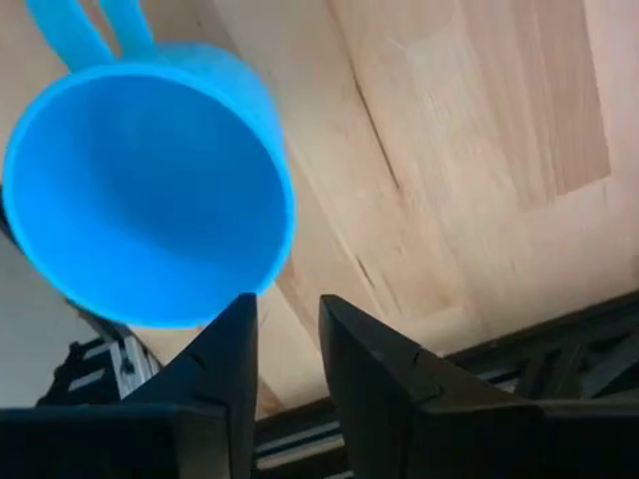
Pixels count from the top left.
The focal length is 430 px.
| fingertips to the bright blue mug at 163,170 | 113mm |
